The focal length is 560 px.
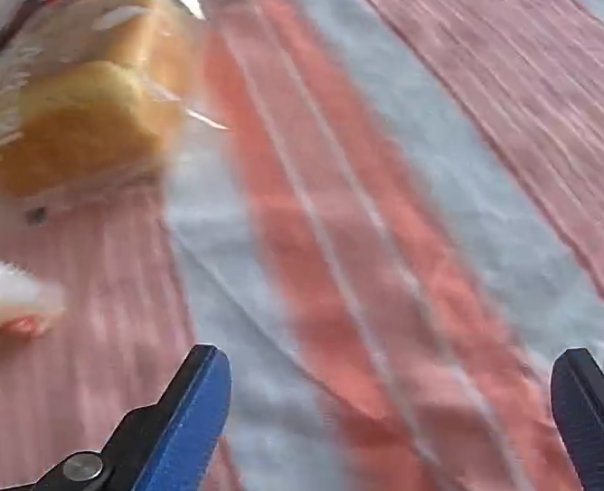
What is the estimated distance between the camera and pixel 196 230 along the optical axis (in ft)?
0.587

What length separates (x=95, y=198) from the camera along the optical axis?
0.197 metres

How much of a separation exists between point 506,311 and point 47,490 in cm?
11.8

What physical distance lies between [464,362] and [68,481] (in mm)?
99

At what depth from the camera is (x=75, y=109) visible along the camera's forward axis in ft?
0.530

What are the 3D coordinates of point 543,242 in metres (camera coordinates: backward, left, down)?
(-0.150, -0.069, 0.000)

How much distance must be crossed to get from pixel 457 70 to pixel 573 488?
151 mm

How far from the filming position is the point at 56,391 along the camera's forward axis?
0.157 meters

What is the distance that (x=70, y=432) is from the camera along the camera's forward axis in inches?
5.82

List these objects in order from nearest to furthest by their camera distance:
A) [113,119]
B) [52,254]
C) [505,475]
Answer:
[505,475] → [113,119] → [52,254]

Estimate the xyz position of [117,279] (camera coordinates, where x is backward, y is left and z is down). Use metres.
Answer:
(-0.174, 0.060, 0.012)

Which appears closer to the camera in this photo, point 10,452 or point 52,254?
point 10,452

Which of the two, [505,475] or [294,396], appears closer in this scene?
[505,475]

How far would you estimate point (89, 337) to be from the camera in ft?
0.541

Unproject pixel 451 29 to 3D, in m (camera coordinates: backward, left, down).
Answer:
(-0.212, -0.060, -0.089)

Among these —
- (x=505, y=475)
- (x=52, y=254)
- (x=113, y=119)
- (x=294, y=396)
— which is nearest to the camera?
(x=505, y=475)

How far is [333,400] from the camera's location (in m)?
0.139

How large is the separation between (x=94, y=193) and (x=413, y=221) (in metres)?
0.117

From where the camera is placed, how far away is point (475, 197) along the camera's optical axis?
164 mm

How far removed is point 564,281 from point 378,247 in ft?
0.179

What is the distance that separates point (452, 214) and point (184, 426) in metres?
0.103

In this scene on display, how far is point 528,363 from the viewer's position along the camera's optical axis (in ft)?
0.435

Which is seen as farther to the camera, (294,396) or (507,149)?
(507,149)
